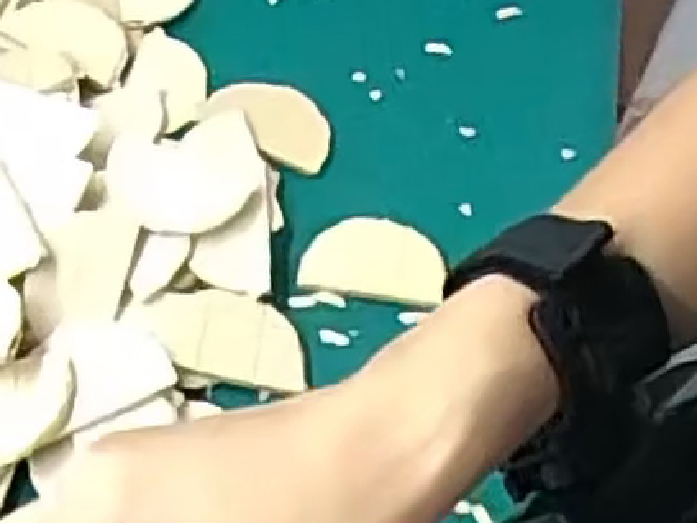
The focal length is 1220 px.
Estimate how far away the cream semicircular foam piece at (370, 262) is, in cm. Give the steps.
Edge pixels: (302, 254), (446, 277)
Physical span ≈ 6.9 cm
Apparent span = √((446 − 302)² + (277 − 254)²) = 146 px
Distance from the camera = focal length × physical span ÷ apparent span = 1220 × 6.9 ÷ 146 = 57.7 cm
